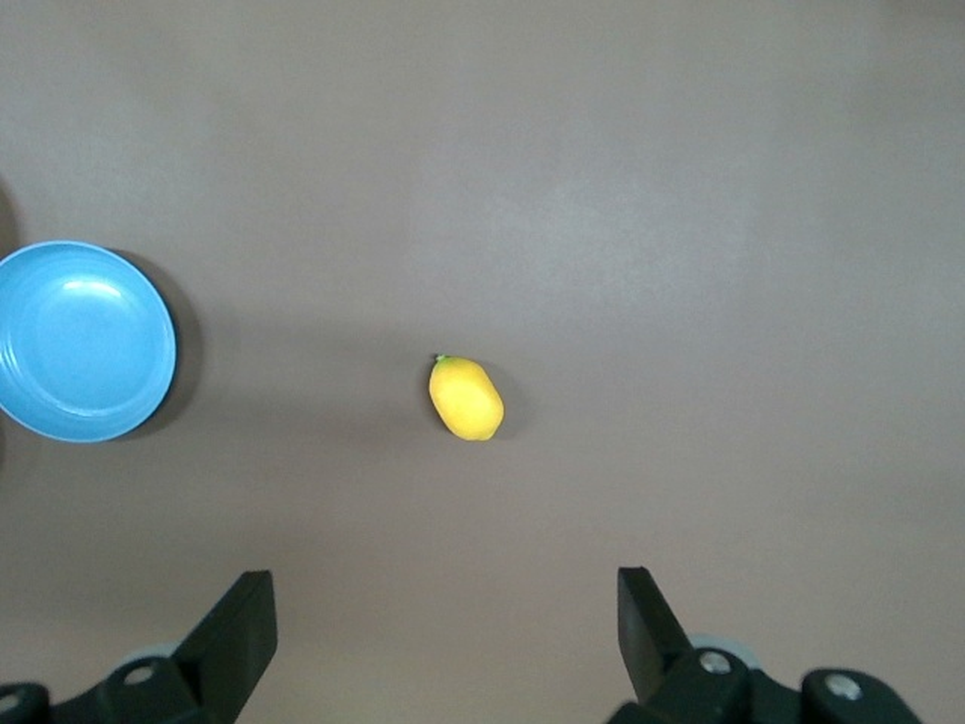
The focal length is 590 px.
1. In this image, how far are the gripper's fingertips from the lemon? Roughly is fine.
15 inches
